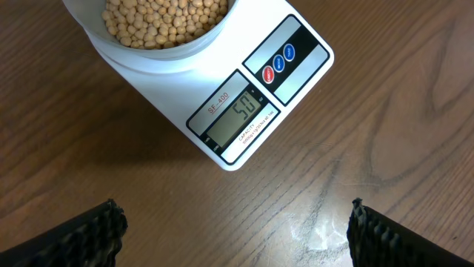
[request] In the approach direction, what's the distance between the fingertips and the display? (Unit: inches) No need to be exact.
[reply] 5 inches.
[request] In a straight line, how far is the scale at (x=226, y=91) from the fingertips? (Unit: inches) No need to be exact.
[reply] 5 inches.
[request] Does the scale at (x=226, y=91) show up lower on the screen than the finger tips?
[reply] No.
